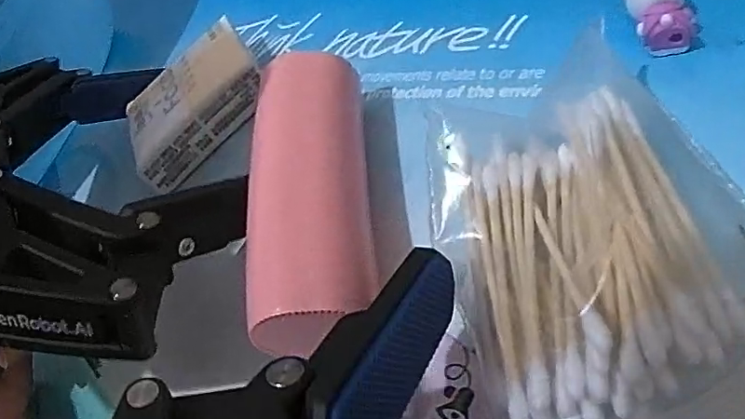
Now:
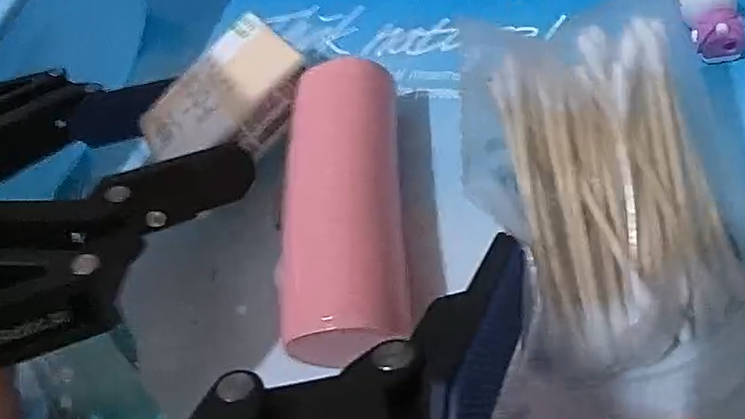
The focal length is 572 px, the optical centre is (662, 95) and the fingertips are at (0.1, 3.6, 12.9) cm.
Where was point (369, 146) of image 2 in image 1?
[335, 136]
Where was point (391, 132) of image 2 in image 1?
[356, 124]
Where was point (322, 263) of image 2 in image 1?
[288, 249]
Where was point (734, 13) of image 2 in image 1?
[679, 5]
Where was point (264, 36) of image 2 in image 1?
[228, 39]
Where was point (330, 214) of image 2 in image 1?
[291, 200]
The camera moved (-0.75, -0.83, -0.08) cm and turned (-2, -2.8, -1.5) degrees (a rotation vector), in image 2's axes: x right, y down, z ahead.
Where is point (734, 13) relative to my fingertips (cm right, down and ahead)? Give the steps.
In image 1: (679, 5)
Lens distortion: small
With the camera's turn undone = (679, 5) rotated by (2, 2.8, 1.5) degrees = (710, -15)
Parallax in y = -15 - 13 = -28 px
Pixels from centre = -15 - 95 = -110 px
Depth = (focal length · move down - pixels from centre · move ahead) / parallax = (572 · (-0.83) - (-110) · (-0.08)) / (-28) = (-474.76 - 8.8) / (-28) = -483.56 / (-28) = 17.3 cm
Right of the camera = (x - centre x) · depth / focal length = (734 - 662) · 17.3 / 572 = 2.2 cm
Down from the camera = (y - centre y) · depth / focal length = (13 - 95) · 17.3 / 572 = -2.5 cm
Offset = (right, down, depth) - fingertips = (2.2, -2.5, 17.3) - (0.1, 3.6, 12.9) = (2.1, -6.1, 4.4) cm
Would closing now pinch that exact spot? no
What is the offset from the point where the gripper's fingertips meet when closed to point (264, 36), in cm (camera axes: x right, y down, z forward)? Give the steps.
In image 1: (228, 39)
Lens distortion: too large to triangulate
Depth by eye ≈ 16.7 cm
Right of the camera ≈ -14.1 cm
Down from the camera ≈ -2.1 cm
Offset = (right, down, depth) - fingertips = (-14.1, -2.1, 16.7) - (0.1, 3.6, 12.9) = (-14.2, -5.7, 3.8) cm
Would closing now pinch that exact spot? no
